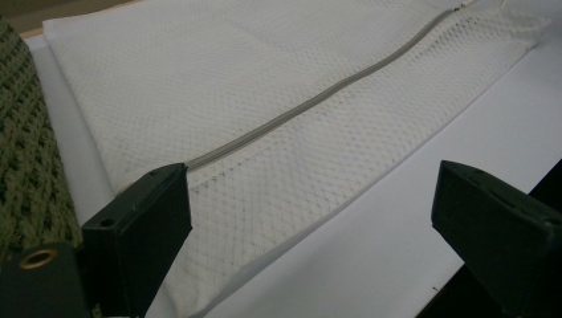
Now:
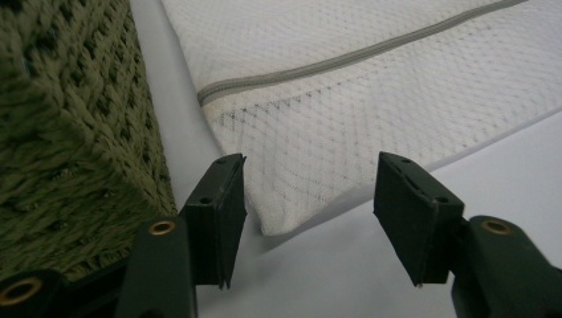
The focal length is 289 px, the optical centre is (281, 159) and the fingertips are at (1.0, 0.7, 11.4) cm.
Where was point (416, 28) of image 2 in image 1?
[300, 103]
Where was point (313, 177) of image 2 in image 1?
[220, 255]
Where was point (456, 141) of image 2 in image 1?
[330, 200]
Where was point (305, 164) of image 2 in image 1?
[214, 244]
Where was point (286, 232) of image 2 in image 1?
[200, 311]
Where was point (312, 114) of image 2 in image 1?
[217, 196]
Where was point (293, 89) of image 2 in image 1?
[200, 176]
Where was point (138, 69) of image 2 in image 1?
[56, 183]
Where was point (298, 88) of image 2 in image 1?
[205, 174]
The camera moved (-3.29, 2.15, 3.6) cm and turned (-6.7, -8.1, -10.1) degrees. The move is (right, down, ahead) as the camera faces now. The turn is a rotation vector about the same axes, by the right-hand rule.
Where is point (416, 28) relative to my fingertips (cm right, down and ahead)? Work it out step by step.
In image 1: (300, 103)
Lens distortion: small
Corrected for the turn = (300, 103) rotated by (6.7, 8.1, 10.1) degrees = (356, 74)
Shift in x = 356 - 416 = -60 px
Pixels from centre = 356 - 281 = 75 px
Depth = (focal length * move right - pixels from centre * move ahead) / shift = (289 * (-3.29) - 75 * 3.6) / (-60) = (-950.81 - 270) / (-60) = -1220.81 / (-60) = 20.3 cm
Right of the camera ≈ 9.6 cm
Down from the camera ≈ -9.3 cm
From the fingertips = (right, down, depth) - fingertips = (9.6, -9.3, 20.3) - (1.0, 0.7, 11.4) = (8.6, -10.0, 8.9) cm
Between the fingers? no
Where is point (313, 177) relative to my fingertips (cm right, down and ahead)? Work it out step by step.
In image 1: (220, 255)
Lens distortion: small
Corrected for the turn = (220, 255) rotated by (6.7, 8.1, 10.1) degrees = (251, 209)
Shift in x = 251 - 313 = -62 px
Pixels from centre = 251 - 281 = -30 px
Depth = (focal length * move right - pixels from centre * move ahead) / shift = (289 * (-3.29) - (-30) * 3.6) / (-62) = (-950.81 - (-108)) / (-62) = -842.81 / (-62) = 13.6 cm
Right of the camera = (x - centre x) * depth / focal length = (313 - 281) * 13.6 / 289 = 1.5 cm
Down from the camera = (y - centre y) * depth / focal length = (177 - 159) * 13.6 / 289 = 0.8 cm
From the fingertips = (right, down, depth) - fingertips = (1.5, 0.8, 13.6) - (1.0, 0.7, 11.4) = (0.5, 0.1, 2.2) cm
Between the fingers? no
